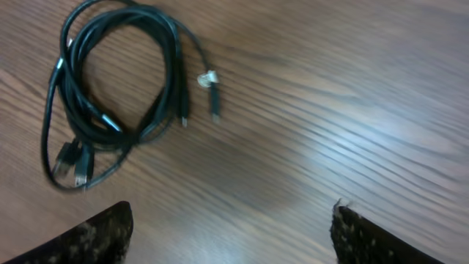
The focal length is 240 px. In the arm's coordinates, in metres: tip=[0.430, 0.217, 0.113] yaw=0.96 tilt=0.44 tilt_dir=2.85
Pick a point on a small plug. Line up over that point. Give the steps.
Small plug: pixel (85, 163)
Going straight down, the gripper lands at: (252, 166)
Error right in the image ≈ -0.160 m
Error up in the image ≈ -0.003 m
Image right, in the arm's axes = (cos(yaw), sin(yaw)) = (cos(0.96), sin(0.96)) = (0.574, 0.819)
Image up, in the arm's axes = (-sin(yaw), cos(yaw)) = (-0.819, 0.574)
Move = error right · image right + error up · image up = -0.160 · (0.574, 0.819) + (-0.003) · (-0.819, 0.574) = (-0.089, -0.133) m
Goal = tip + move = (0.430, 0.217) + (-0.089, -0.133) = (0.341, 0.084) m
Length of the move = √((-0.089)² + (-0.133)²) = 0.160 m
Already lined up (within 0.02 m)? 0.160 ≥ 0.02, so no
